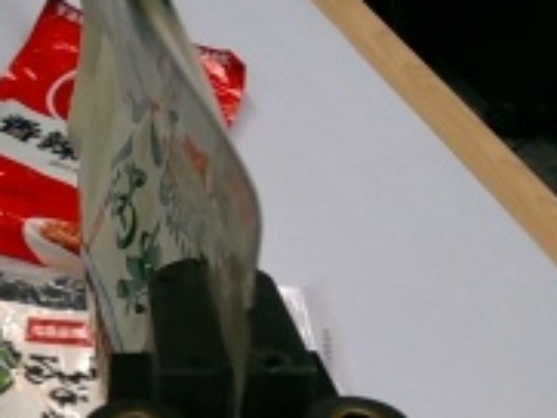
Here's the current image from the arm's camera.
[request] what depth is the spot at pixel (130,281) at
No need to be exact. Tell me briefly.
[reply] The camera is 139 millimeters from the spot at pixel (130,281).
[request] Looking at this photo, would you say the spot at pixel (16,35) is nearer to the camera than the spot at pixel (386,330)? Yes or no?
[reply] no
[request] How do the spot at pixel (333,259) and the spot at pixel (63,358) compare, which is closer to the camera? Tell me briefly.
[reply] Closer: the spot at pixel (63,358)
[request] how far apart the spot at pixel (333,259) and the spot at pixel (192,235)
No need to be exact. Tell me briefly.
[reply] roughly 318 millimeters
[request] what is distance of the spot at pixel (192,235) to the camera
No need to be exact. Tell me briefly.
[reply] Estimated at 96 millimeters.
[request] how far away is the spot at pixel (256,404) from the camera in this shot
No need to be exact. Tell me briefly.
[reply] Its depth is about 77 millimeters.
